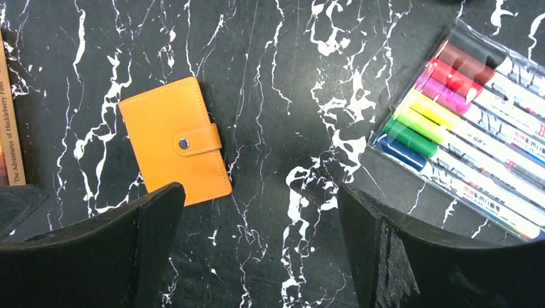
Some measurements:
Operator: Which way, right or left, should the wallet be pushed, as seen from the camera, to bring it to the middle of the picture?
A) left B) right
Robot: B
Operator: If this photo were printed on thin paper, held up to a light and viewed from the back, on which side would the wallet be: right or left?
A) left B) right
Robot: B
